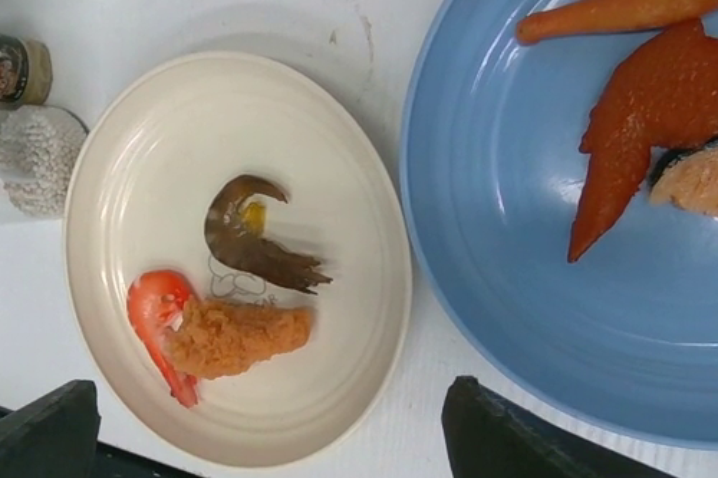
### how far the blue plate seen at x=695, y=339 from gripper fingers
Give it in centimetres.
16.7

